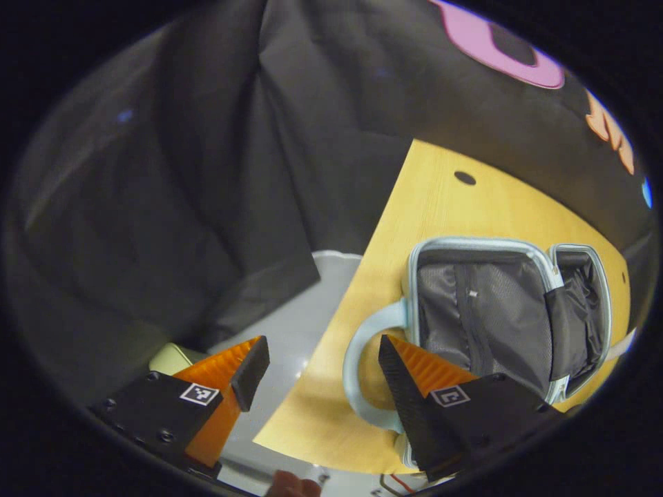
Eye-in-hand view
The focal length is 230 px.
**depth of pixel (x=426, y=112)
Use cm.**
It's 39 cm away.

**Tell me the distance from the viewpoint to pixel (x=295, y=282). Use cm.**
About 88 cm.

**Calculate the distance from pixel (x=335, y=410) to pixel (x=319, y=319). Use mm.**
Around 749 mm, point to point.

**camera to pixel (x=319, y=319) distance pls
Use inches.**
Maybe 35 in.

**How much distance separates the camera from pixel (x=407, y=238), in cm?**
Looks like 27 cm.

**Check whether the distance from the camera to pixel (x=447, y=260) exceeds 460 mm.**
nope

